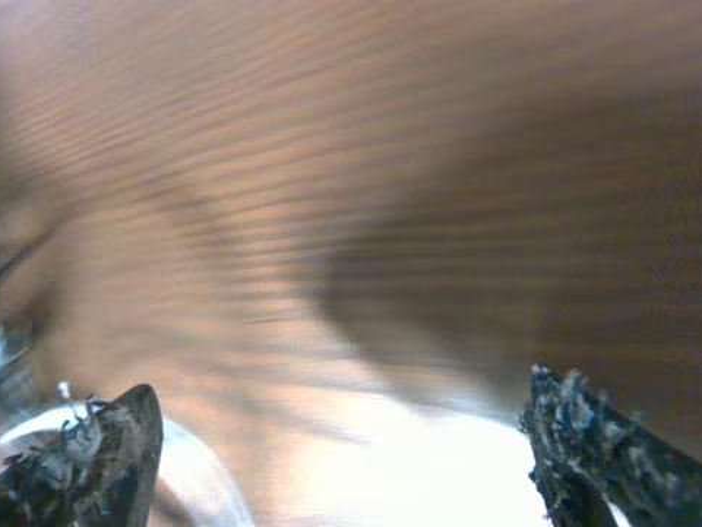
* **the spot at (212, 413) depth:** 6.0 inches
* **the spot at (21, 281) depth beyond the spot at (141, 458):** 5.0 inches
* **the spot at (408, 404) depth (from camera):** 4.5 inches
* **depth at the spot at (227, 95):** 5.4 inches
